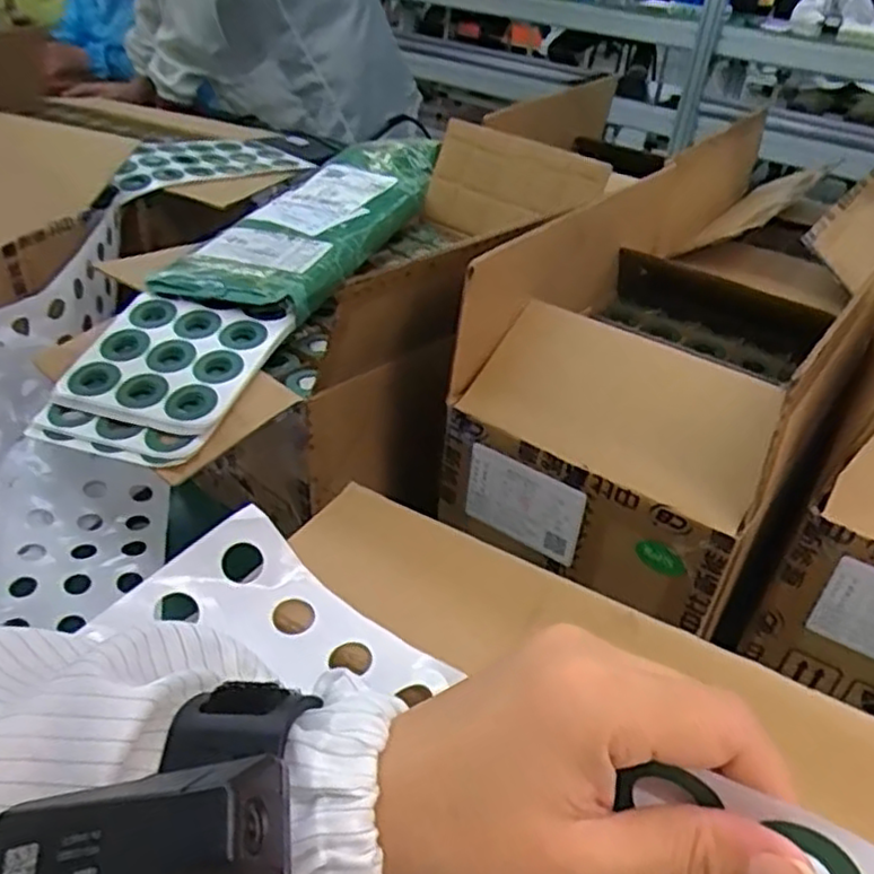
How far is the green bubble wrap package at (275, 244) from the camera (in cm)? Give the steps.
Opposite edges: (194, 301), (436, 142)
Actual size ≈ 25.9 cm
Size in the image = √((436 - 194)² + (301 - 142)²) = 290 px
Focal length ≈ 770 px
Depth = focal length · actual size / size in the image = 770 · 25.9 / 290 = 68.8 cm
